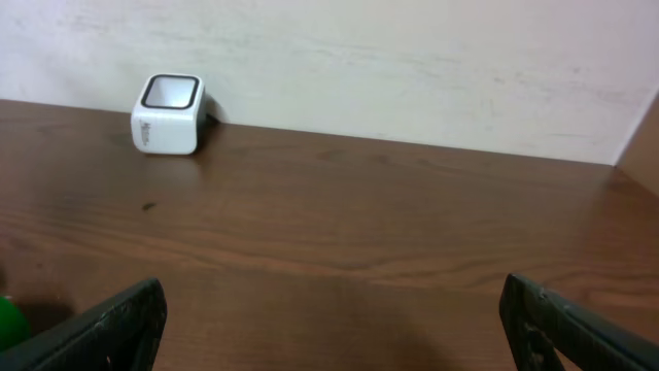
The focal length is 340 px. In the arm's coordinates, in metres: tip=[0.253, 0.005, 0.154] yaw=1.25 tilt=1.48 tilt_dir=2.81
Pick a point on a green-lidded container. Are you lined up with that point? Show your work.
Green-lidded container: pixel (19, 329)
Where the gripper would land if it went straight down: below the image
Offset right in the image ~ -0.188 m
Offset up in the image ~ 0.071 m
Image right, in the arm's axes = (cos(yaw), sin(yaw)) = (cos(1.25), sin(1.25)) = (0.315, 0.949)
Image up, in the arm's axes = (-sin(yaw), cos(yaw)) = (-0.949, 0.315)
Move = offset right * image right + offset up * image up = -0.188 * (0.315, 0.949) + 0.071 * (-0.949, 0.315) = (-0.127, -0.156) m
New position = tip + move = (0.253, 0.005) + (-0.127, -0.156) = (0.126, -0.151) m
Distance to move = sqrt((-0.127)**2 + (-0.156)**2) = 0.201 m
Lined up (within 0.02 m)? 0.201 >= 0.02, so no
